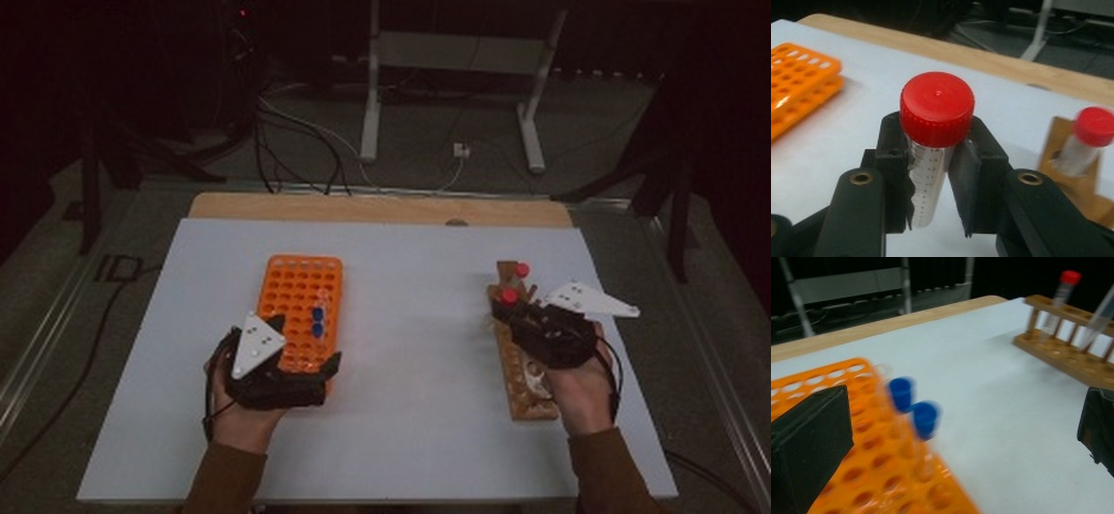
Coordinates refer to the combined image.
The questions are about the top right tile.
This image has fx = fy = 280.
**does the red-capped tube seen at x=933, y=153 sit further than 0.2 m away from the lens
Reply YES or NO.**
NO.

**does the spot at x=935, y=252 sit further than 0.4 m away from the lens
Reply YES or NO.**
NO.

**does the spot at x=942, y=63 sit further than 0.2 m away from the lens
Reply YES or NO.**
YES.

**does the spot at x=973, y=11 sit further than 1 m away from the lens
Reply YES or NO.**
YES.

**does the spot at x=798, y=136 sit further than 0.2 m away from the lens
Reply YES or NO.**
YES.

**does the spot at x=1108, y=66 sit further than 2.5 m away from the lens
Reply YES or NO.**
NO.

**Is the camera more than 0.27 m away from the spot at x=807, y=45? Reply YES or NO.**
YES.

